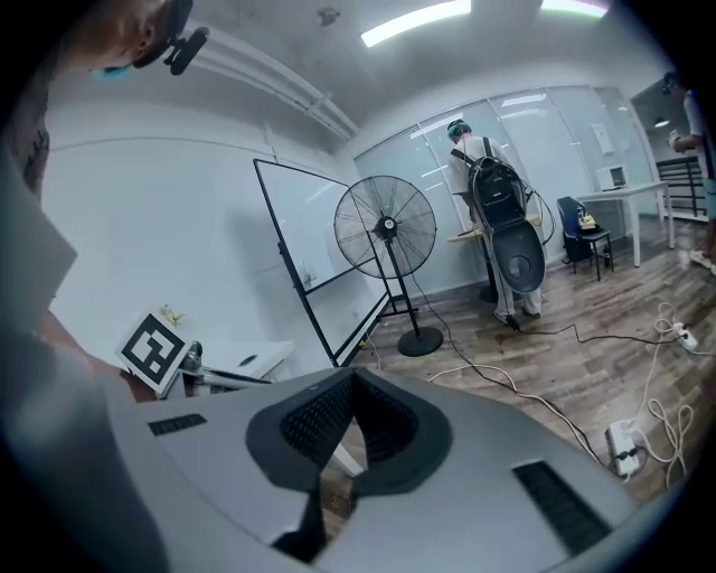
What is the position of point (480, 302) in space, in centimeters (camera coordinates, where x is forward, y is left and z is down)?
(162.9, -135.9, 23.0)

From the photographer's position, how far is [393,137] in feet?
6.65

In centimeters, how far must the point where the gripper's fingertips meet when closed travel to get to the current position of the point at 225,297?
102.9

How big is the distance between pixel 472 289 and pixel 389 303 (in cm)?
124.6

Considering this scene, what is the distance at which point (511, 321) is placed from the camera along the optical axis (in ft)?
3.48

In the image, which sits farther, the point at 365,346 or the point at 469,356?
the point at 365,346

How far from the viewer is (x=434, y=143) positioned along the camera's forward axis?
1.84m

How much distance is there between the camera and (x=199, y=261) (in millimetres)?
730

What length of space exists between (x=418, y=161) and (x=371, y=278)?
180.5 cm

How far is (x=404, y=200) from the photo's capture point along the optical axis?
119.4cm

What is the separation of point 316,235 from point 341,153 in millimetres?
2144

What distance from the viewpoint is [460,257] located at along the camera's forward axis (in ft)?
7.17

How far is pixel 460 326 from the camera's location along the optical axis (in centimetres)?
142.2

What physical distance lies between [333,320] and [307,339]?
361 millimetres

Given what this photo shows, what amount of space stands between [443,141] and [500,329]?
7.866 feet

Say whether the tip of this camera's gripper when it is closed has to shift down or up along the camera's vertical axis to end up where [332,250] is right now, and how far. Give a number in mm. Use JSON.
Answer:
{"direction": "up", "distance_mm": 298}

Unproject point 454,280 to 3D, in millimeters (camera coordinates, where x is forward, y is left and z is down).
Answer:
(2309, -1440, -23)

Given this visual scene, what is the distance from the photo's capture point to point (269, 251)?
1.15 metres

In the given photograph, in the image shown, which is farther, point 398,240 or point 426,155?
point 426,155

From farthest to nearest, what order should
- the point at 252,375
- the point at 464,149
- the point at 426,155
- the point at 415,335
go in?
1. the point at 426,155
2. the point at 415,335
3. the point at 464,149
4. the point at 252,375

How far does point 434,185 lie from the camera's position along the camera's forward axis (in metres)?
2.04

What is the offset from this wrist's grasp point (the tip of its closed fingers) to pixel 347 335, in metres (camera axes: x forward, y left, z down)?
(1.545, 0.091, 0.480)

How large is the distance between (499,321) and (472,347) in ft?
1.32

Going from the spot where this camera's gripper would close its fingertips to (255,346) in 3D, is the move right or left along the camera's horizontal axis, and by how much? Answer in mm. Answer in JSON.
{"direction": "left", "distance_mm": 362}

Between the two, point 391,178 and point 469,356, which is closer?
point 469,356

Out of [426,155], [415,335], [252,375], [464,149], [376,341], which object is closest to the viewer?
[252,375]

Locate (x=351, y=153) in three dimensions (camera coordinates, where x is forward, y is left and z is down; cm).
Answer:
(233.0, 8.5, -203.6)
